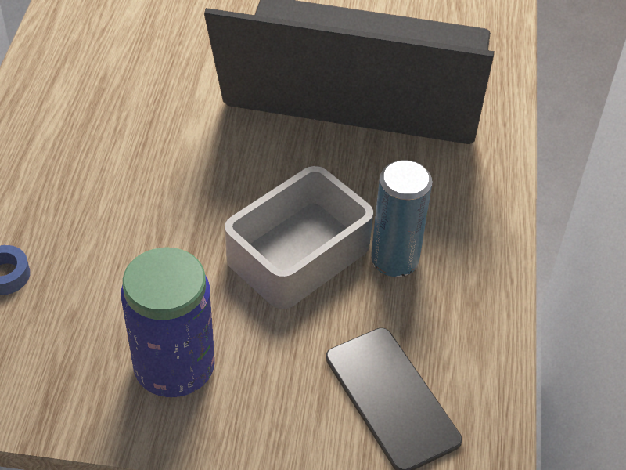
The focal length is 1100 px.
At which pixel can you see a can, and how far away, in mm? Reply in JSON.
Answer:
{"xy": [401, 218], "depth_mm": 1119}

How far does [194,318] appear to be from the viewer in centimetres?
100.5

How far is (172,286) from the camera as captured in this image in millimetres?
1001

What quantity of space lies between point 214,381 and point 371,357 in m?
0.160

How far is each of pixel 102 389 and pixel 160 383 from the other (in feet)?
0.221

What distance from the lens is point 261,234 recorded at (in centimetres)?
122.4

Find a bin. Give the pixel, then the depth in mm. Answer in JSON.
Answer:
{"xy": [296, 234], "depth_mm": 1229}

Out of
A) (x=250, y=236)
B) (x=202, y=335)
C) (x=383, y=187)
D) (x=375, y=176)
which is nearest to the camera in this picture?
(x=202, y=335)

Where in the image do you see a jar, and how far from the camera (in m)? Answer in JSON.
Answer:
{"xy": [168, 321], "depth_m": 0.996}

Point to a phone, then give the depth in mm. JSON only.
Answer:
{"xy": [393, 399], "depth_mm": 1089}

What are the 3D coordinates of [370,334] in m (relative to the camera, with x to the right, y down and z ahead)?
(0.059, 0.102, 1.139)

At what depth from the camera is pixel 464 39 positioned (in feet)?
4.720

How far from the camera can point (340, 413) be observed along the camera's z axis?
108.7 cm

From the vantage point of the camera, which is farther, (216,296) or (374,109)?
(374,109)

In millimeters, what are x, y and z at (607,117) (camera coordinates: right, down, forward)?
(481, -192, 1803)

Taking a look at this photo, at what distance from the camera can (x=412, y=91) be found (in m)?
1.243

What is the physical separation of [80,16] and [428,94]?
50.9cm

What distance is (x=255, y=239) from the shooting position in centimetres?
122.1

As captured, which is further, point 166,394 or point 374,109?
point 374,109

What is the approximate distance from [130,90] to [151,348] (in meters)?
0.459

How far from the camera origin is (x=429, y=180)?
1110 mm
